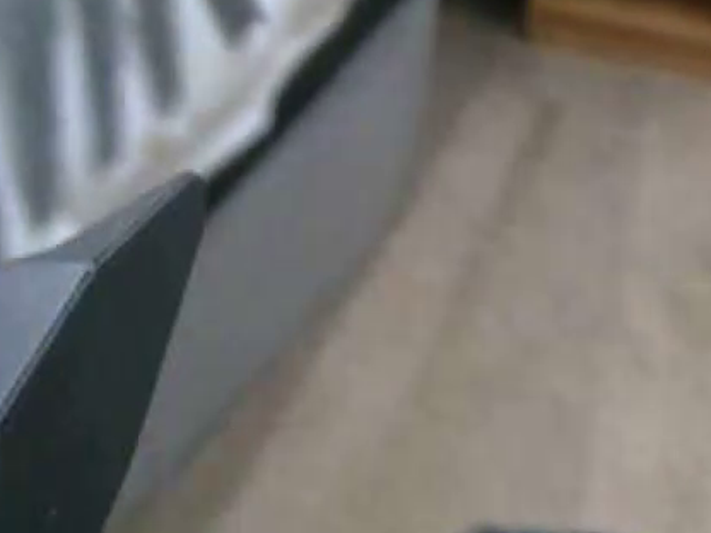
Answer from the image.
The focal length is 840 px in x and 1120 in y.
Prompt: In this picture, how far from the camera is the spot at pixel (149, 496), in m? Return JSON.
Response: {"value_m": 0.796}

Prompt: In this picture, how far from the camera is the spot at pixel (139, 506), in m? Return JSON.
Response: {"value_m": 0.787}

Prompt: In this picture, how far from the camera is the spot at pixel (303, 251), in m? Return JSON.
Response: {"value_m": 0.924}

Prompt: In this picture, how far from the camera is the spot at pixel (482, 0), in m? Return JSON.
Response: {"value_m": 1.746}

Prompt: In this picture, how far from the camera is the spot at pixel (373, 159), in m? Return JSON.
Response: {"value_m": 1.042}

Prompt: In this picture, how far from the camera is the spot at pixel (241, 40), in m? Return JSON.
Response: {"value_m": 0.594}

